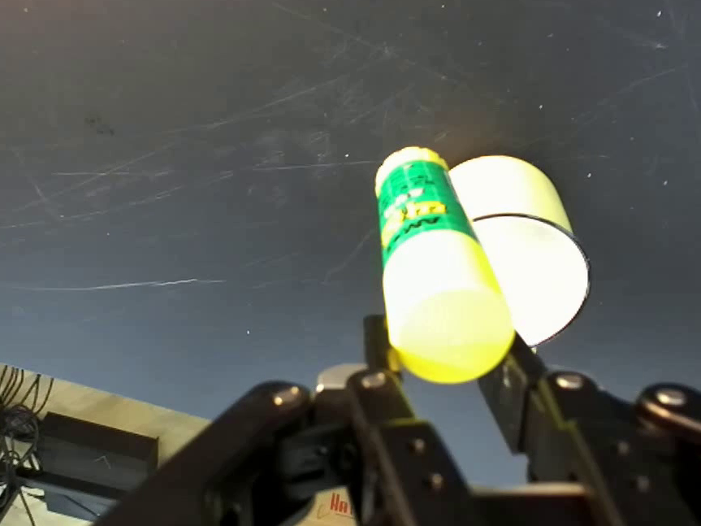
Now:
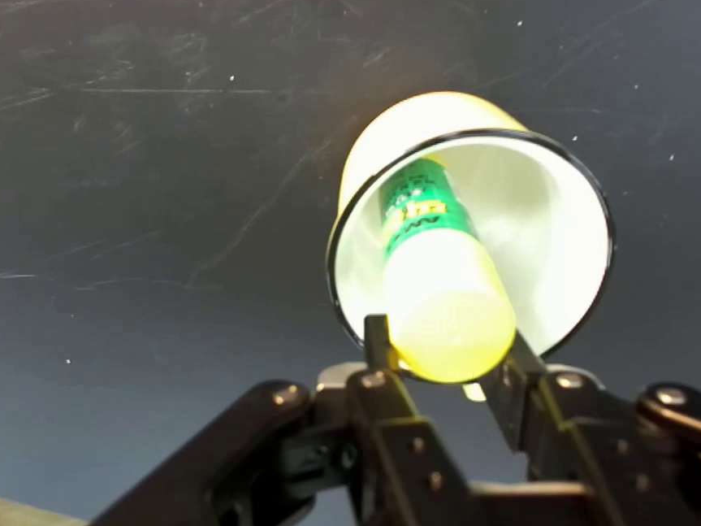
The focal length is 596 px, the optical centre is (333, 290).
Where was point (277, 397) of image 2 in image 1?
on the gripper
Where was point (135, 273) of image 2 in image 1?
[289, 276]
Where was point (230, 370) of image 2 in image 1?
[354, 335]
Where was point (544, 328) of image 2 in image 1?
[551, 320]
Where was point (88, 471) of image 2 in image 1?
hidden
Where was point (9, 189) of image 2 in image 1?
[209, 230]
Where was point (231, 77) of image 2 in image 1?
[346, 155]
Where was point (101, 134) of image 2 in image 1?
[265, 194]
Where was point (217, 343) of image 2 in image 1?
[345, 318]
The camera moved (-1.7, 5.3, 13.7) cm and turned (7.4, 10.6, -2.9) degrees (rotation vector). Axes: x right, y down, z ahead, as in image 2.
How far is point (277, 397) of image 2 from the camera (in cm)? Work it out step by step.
Match in image 1: it moves with the camera, so can't triangulate
Depth ≈ 11.8 cm
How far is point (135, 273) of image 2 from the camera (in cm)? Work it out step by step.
Match in image 1: (289, 276)
Lens distortion: small
Without the rotation = (289, 276) rotated by (-7.4, -10.6, 2.9) degrees = (173, 349)
Disparity in y = 349 - 273 = 76 px
Pixels from centre = 349 - 290 = 59 px
Depth = (focal length * move down - pixels from centre * move ahead) / disparity = (596 * 5.3 - 59 * 13.7) / 76 = (3158.8 - 808.3) / 76 = 2350.5 / 76 = 30.9 cm
